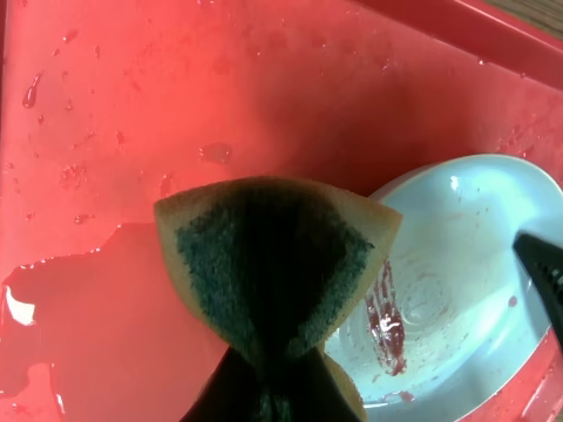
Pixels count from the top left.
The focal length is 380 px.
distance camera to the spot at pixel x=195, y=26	0.138 m
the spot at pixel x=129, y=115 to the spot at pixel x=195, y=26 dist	0.041 m
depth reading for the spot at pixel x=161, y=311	0.174 m
